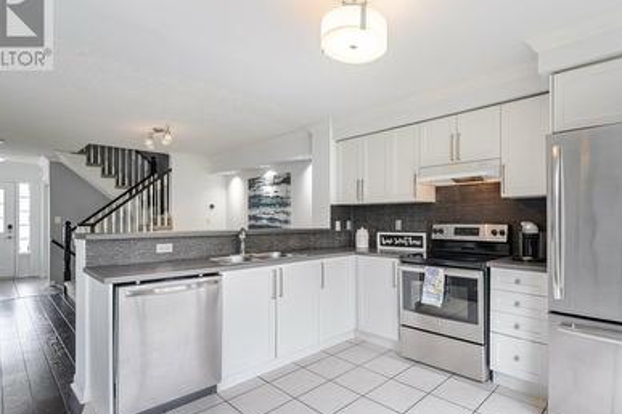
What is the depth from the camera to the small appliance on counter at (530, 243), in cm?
266.6
